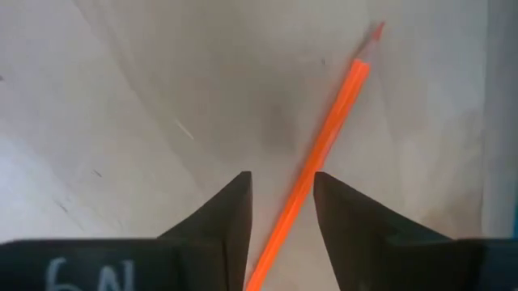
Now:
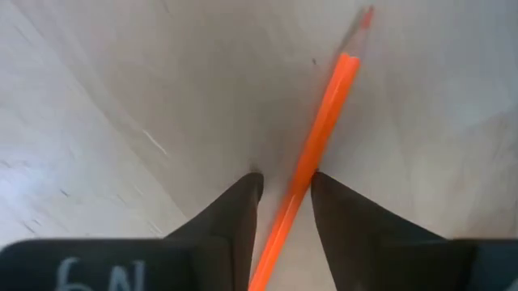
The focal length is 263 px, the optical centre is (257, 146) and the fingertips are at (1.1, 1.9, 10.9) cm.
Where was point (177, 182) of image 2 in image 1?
[199, 165]
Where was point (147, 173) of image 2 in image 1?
[174, 156]
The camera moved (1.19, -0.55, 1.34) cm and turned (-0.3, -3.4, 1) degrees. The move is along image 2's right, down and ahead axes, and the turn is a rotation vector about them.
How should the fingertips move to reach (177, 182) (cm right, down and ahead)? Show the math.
Same point in image 1: (199, 165)
Lens distortion: small
Without the rotation = (199, 165) rotated by (0.3, 3.4, -1) degrees = (216, 164)
Parallax in x = 216 − 177 = 39 px
Pixels from centre = 216 − 257 = -41 px
Depth = (focal length × move right − pixels from centre × move ahead) / parallax = (263 × 1.19 − (-41) × 1.34) / 39 = (312.97 − (-54.94)) / 39 = 367.91 / 39 = 9.4 cm
Right of the camera = (x − centre x) × depth / focal length = (177 − 257) × 9.4 / 263 = -2.9 cm
Down from the camera = (y − centre y) × depth / focal length = (182 − 146) × 9.4 / 263 = 1.3 cm
From the fingertips = (right, down, depth) − fingertips = (-2.9, 1.3, 9.4) − (1.1, 1.9, 10.9) = (-4.0, -0.6, -1.5) cm
Is that point where the fingertips would close? maybe
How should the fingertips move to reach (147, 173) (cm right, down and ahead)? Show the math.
Same point in image 1: (174, 156)
Lens distortion: small
Without the rotation = (174, 156) rotated by (0.3, 3.4, -1) degrees = (191, 156)
Parallax in x = 191 − 147 = 44 px
Pixels from centre = 191 − 257 = -66 px
Depth = (focal length × move right − pixels from centre × move ahead) / parallax = (263 × 1.19 − (-66) × 1.34) / 44 = (312.97 − (-88.44)) / 44 = 401.41 / 44 = 9.1 cm
Right of the camera = (x − centre x) × depth / focal length = (147 − 257) × 9.1 / 263 = -3.8 cm
Down from the camera = (y − centre y) × depth / focal length = (173 − 146) × 9.1 / 263 = 0.9 cm
From the fingertips = (right, down, depth) − fingertips = (-3.8, 0.9, 9.1) − (1.1, 1.9, 10.9) = (-4.9, -1.0, -1.8) cm
Is that point where the fingertips would close? maybe
